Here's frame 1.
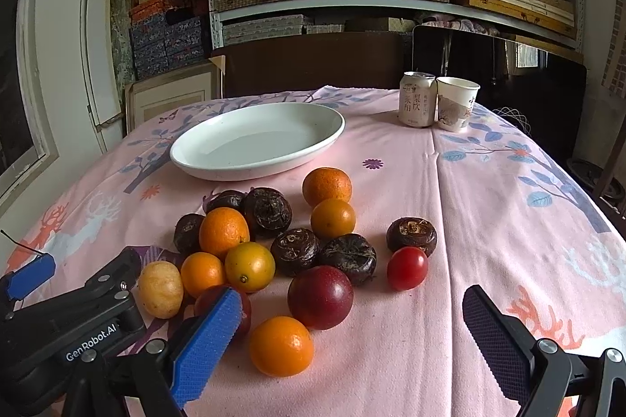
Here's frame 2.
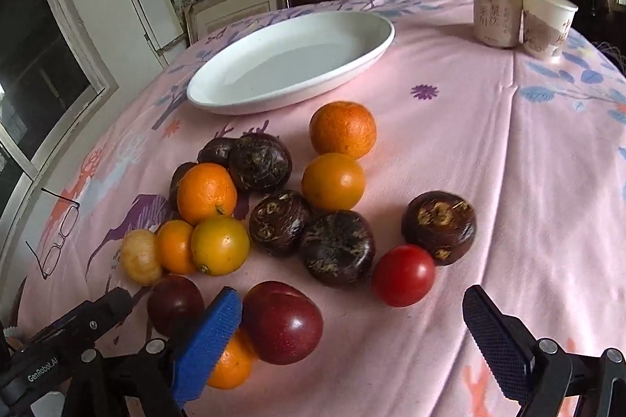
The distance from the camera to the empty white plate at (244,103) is 20.7 cm.
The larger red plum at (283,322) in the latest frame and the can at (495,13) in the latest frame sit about 36.9 cm from each other.
